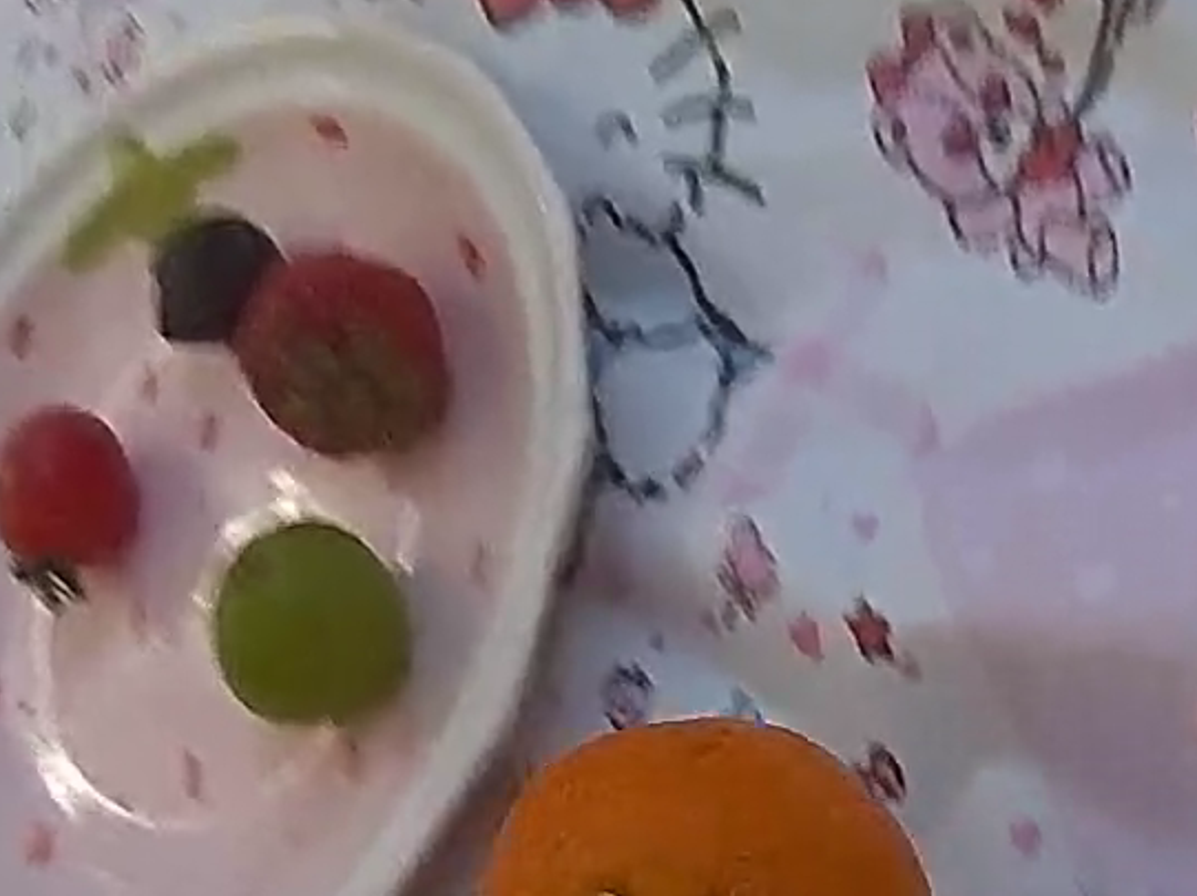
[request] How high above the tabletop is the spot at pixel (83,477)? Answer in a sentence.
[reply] It's 0 mm up.
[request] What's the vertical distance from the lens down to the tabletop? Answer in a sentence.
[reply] The camera is at 147 mm.
